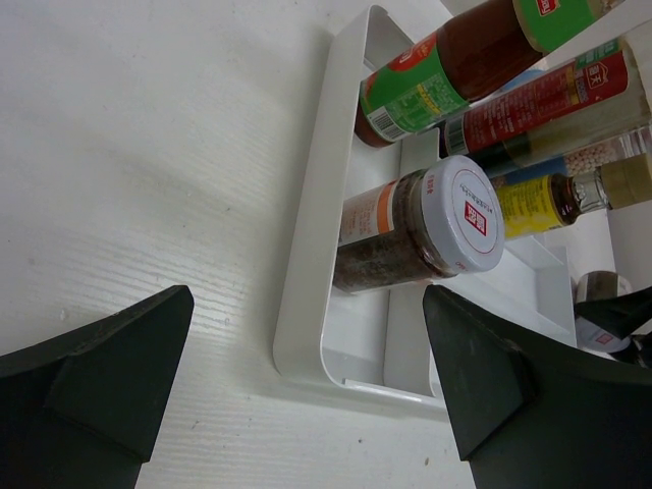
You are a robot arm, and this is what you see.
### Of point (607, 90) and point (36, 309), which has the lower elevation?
Point (36, 309)

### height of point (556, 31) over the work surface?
Approximately 14.2 centimetres

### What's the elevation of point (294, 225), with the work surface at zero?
Approximately 0.0 centimetres

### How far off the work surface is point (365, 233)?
Approximately 4.8 centimetres

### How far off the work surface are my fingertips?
Approximately 7.4 centimetres

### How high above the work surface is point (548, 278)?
Approximately 1.6 centimetres

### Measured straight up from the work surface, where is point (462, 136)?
Approximately 4.8 centimetres

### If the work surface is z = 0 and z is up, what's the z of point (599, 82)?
Approximately 14.3 centimetres

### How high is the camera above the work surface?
Approximately 19.1 centimetres

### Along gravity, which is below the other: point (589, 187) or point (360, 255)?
Point (360, 255)

